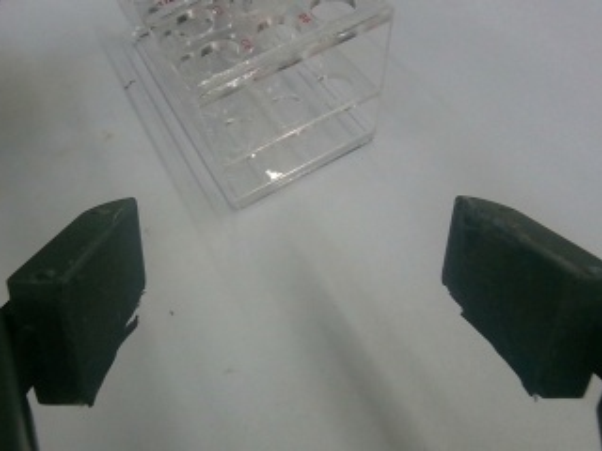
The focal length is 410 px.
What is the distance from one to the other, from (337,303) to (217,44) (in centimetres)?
11.3

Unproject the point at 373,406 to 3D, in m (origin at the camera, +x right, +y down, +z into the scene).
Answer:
(0.026, 0.067, 0.153)

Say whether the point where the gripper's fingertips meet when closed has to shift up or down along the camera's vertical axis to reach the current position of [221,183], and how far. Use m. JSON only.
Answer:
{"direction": "up", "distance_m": 0.028}

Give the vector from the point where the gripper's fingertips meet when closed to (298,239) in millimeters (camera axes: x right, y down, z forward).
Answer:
(0, 0, 74)

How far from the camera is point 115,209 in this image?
8.8cm

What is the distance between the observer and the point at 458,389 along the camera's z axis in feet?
0.508

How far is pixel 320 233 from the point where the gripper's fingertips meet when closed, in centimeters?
7.6

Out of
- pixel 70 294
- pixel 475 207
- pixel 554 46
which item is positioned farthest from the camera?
pixel 554 46

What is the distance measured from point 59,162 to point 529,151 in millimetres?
243

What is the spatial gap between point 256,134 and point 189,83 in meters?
0.042

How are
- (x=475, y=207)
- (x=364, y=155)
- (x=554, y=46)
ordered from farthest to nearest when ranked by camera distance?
1. (x=554, y=46)
2. (x=364, y=155)
3. (x=475, y=207)

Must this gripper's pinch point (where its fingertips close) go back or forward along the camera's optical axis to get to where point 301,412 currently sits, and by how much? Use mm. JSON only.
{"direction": "forward", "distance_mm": 40}

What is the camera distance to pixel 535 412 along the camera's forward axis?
15.0 cm

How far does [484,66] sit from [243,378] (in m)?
0.204

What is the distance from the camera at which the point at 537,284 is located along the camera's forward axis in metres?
0.076

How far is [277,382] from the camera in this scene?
158mm

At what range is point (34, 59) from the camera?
0.258 metres

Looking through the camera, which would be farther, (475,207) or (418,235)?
(418,235)

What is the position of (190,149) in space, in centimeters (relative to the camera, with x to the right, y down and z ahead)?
(-5.9, -4.1, 21.5)

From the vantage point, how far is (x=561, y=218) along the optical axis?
186 millimetres

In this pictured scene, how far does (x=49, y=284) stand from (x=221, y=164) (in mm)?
151

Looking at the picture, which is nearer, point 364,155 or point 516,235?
point 516,235

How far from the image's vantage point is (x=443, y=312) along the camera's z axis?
0.168 m

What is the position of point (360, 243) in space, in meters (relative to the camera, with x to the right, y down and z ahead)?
(0.026, 0.008, 0.185)

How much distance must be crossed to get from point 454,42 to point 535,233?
198mm

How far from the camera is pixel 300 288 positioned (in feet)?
0.576
